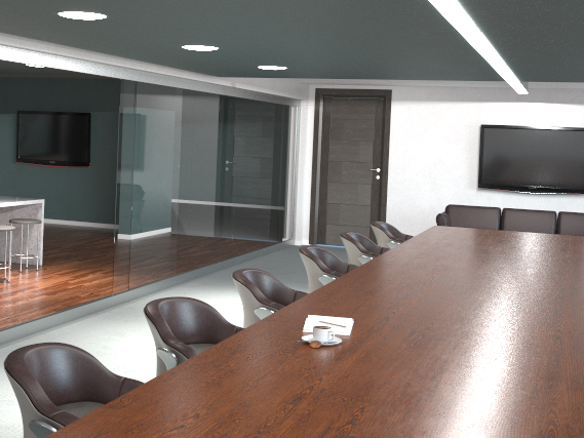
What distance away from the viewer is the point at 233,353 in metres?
3.12

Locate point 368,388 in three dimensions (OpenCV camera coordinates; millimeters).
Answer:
(226, 503, 2788)

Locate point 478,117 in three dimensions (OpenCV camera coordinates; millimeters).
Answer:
(2368, -1301, 11796)

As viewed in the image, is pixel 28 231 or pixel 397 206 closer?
pixel 28 231

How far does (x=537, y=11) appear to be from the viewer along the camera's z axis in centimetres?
399

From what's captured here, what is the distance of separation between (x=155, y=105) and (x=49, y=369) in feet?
17.6

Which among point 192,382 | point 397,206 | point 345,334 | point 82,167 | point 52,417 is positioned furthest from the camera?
point 82,167

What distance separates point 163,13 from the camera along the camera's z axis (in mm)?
4393

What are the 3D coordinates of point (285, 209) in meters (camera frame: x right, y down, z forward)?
(-0.09, -0.12, 12.03)

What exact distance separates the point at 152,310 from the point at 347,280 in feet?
5.06

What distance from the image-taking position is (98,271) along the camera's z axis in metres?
9.28

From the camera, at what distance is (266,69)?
24.9 ft

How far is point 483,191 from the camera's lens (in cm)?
1185

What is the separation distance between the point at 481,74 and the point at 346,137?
486 centimetres

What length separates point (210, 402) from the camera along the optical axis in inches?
99.8

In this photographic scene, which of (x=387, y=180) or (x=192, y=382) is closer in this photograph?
(x=192, y=382)

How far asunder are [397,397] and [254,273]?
2.10 m

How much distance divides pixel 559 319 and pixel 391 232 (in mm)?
3940

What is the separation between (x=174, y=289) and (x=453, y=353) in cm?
538

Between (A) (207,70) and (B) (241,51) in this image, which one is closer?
(B) (241,51)

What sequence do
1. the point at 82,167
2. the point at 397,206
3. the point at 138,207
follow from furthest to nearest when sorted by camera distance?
the point at 82,167
the point at 397,206
the point at 138,207

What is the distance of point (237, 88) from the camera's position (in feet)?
32.5

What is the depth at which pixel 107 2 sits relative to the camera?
406 cm
